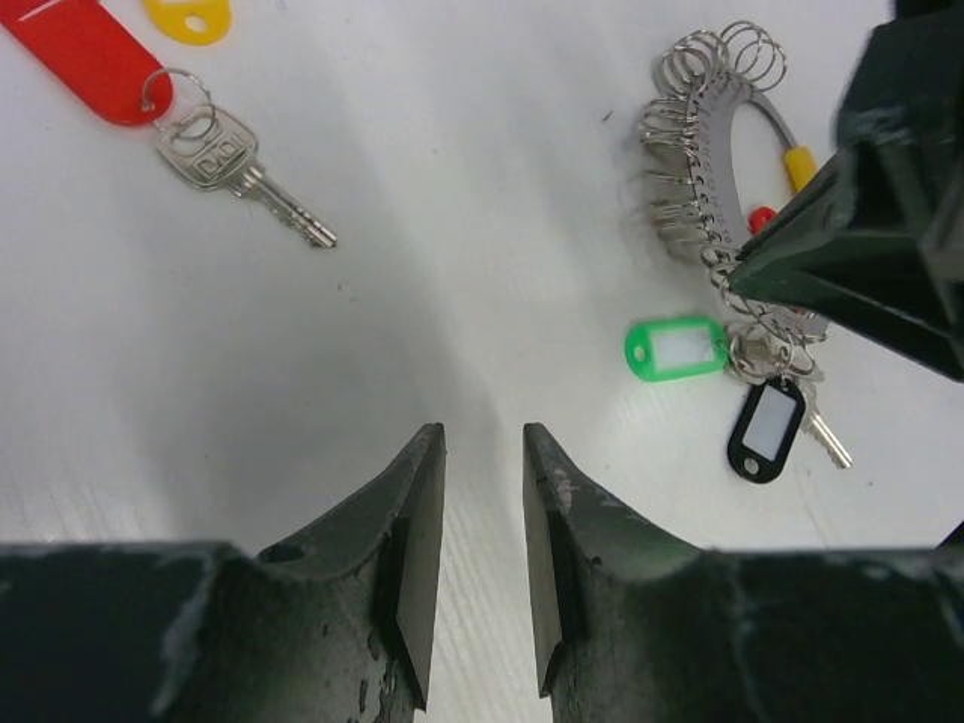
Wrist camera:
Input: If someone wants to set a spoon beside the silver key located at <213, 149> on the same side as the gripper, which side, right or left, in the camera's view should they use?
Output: right
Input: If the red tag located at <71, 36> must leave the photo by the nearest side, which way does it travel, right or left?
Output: left
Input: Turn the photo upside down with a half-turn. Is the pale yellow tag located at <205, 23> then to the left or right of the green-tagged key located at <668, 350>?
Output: right
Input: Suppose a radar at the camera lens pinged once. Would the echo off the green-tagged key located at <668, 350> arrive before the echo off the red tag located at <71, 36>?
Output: no
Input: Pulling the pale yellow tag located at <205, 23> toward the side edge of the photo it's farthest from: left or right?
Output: right
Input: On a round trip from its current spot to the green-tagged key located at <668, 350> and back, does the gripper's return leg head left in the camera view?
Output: yes
